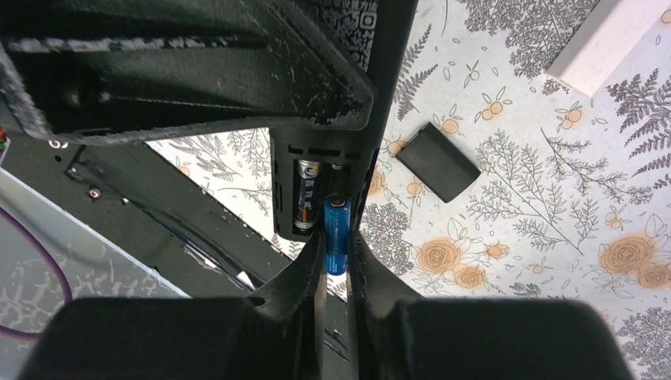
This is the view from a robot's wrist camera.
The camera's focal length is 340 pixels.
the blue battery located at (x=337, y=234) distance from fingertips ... 1.8 cm.
